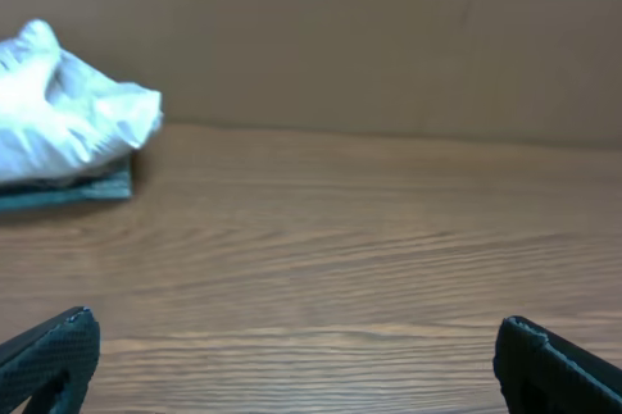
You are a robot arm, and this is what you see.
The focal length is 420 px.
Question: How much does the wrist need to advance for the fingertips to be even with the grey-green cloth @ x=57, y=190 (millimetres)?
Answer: Roughly 274 millimetres.

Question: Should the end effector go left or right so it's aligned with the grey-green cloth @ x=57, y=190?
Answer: Left.

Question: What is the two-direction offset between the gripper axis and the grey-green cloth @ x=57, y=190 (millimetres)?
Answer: 227 millimetres left and 103 millimetres down.

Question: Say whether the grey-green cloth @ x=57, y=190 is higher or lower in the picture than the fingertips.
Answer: Higher.

